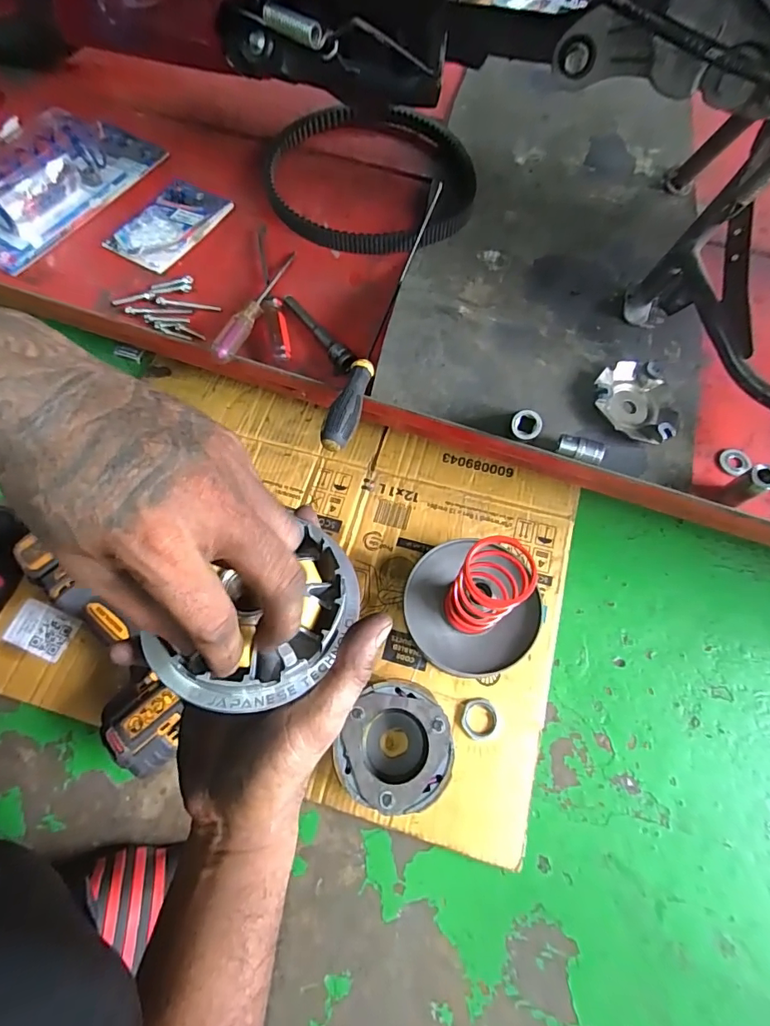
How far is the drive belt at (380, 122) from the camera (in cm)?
59.1
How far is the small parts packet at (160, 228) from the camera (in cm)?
58.3
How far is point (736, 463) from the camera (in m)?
0.449
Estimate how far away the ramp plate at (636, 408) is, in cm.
45.2
